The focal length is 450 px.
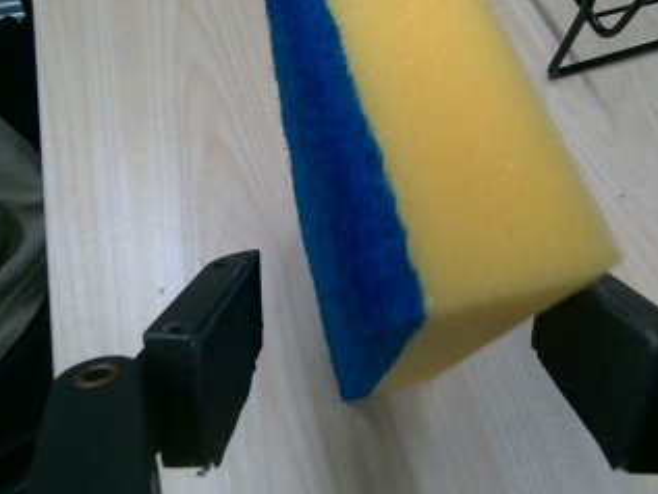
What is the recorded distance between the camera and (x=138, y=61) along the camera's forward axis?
0.697 ft

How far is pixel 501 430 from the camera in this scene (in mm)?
148

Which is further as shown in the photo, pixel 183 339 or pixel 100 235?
pixel 100 235

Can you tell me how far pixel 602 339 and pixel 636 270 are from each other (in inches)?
4.52

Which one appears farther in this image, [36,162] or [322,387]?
[36,162]

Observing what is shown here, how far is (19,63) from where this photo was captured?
13.18 inches

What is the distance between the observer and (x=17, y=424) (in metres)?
0.24

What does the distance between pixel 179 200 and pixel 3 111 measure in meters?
0.22

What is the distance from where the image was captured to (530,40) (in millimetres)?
210

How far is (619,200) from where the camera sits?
0.582ft

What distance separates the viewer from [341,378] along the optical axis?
14.1 centimetres

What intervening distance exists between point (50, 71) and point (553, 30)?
23.7 cm

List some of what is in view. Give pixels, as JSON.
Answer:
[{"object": "sponge", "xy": [434, 185]}]

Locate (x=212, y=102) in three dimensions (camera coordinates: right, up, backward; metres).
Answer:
(-0.051, 0.064, -0.202)

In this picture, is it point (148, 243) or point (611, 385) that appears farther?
point (148, 243)

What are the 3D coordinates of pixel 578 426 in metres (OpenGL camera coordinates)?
(0.084, -0.061, -0.147)

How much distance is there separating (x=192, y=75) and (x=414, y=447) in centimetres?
18.0

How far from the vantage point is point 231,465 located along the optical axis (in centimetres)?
14.8
